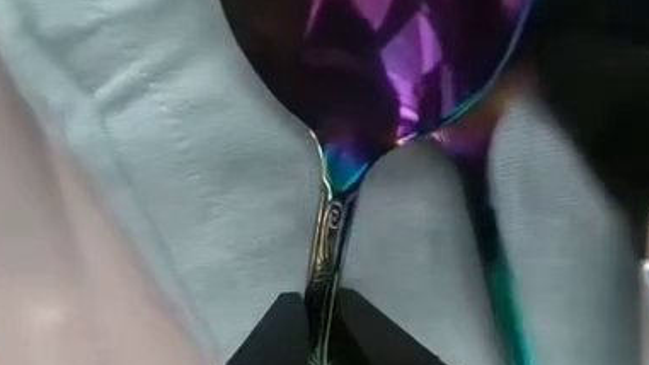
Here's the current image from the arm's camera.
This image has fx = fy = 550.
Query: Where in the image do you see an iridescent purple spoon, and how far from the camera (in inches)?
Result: (x=387, y=29), 3.5 in
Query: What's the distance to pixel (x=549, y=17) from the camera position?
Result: 3.4 in.
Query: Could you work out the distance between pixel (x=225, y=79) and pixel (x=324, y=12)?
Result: 0.9 in.
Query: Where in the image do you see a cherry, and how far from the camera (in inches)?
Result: Not in the image.
